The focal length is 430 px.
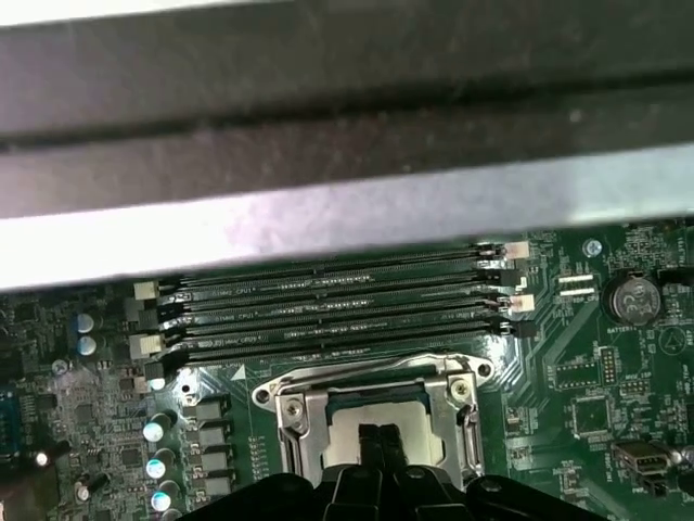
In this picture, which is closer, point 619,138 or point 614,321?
point 619,138

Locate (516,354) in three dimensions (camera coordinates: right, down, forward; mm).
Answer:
(72, 38, 183)

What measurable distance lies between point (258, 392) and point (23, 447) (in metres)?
0.100

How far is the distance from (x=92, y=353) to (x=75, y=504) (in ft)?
0.211

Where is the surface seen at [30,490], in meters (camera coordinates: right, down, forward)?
(-0.122, 0.087, 0.164)

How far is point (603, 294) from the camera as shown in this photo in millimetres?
184

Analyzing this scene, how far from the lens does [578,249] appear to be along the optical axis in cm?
18.3

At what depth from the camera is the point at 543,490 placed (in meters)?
0.184

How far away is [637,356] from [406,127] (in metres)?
0.202

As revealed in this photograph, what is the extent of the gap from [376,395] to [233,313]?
0.068 m

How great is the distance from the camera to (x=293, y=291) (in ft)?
0.585

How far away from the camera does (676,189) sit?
32 millimetres

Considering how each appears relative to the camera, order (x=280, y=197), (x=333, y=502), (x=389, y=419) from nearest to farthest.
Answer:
(x=280, y=197) → (x=333, y=502) → (x=389, y=419)

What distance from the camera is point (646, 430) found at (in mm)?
185

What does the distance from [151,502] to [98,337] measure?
73 mm

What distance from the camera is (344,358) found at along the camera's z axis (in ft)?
0.588

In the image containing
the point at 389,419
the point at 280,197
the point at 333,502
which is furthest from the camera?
the point at 389,419

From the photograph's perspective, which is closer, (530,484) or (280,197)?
(280,197)

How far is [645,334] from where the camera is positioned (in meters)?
0.185

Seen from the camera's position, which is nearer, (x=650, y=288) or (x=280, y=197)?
(x=280, y=197)

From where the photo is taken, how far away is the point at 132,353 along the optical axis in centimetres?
17.3

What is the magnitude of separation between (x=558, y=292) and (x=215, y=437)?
15.6 cm

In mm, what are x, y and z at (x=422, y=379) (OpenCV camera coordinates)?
(31, 47, 176)
